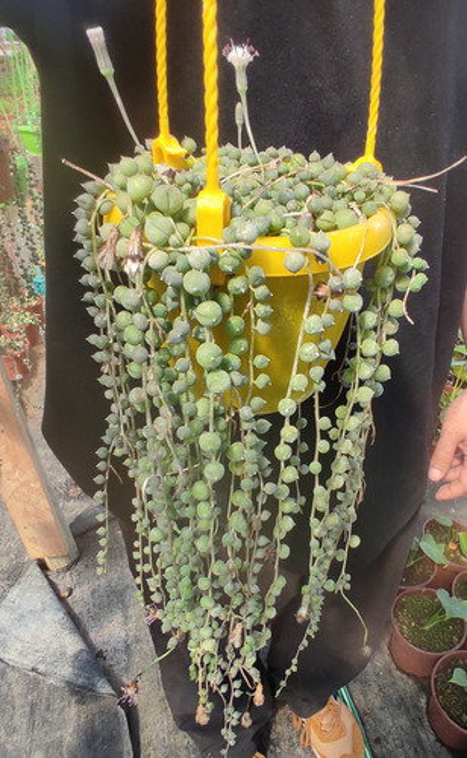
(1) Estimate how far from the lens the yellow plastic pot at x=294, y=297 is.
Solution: 39.5 centimeters.
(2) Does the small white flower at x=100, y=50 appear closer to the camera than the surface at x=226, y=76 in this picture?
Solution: Yes.
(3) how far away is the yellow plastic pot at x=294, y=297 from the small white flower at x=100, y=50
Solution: 17.6 centimeters.
